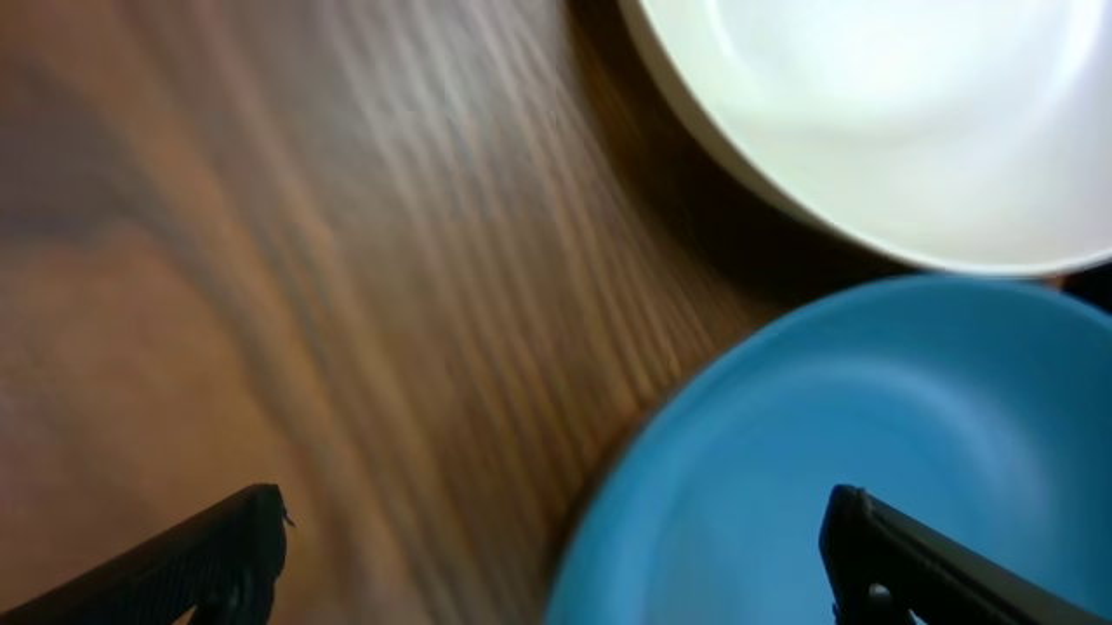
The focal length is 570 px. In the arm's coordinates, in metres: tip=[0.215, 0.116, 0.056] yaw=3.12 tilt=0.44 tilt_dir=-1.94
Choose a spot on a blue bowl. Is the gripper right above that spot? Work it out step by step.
Blue bowl: pixel (921, 391)
Going straight down, the gripper lands at: (516, 418)
Error right in the picture ≈ 0.130 m
Error up in the picture ≈ 0.007 m
Picture right, in the arm's axes = (cos(yaw), sin(yaw)) = (cos(3.12), sin(3.12)) = (-1.000, 0.022)
Picture up, in the arm's axes = (-sin(yaw), cos(yaw)) = (-0.022, -1.000)
Move = error right × picture right + error up × picture up = 0.130 × (-1.000, 0.022) + 0.007 × (-0.022, -1.000) = (-0.130, -0.004) m
Target = tip + move = (0.215, 0.116) + (-0.130, -0.004) = (0.085, 0.112) m
Length of the move = √((-0.130)² + (-0.004)²) = 0.130 m
Lined up (within 0.02 m)? 0.130 ≥ 0.02, so no
